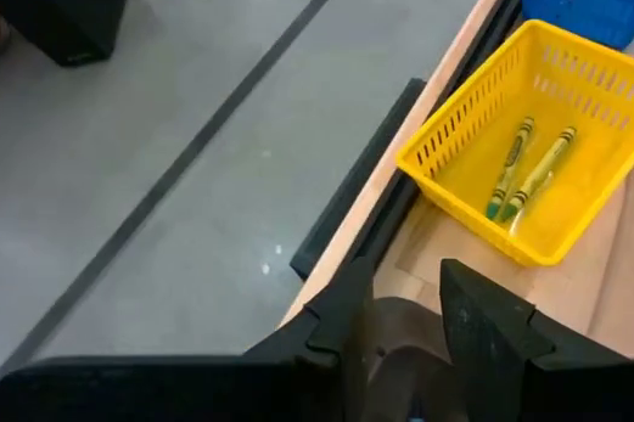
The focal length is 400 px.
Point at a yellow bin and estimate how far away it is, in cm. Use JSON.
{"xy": [554, 79], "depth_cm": 29.3}
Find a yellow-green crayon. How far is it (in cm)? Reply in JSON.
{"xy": [534, 179], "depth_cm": 27.6}
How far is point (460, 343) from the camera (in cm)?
8.8
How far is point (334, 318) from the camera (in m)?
0.07
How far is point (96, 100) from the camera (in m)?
1.70
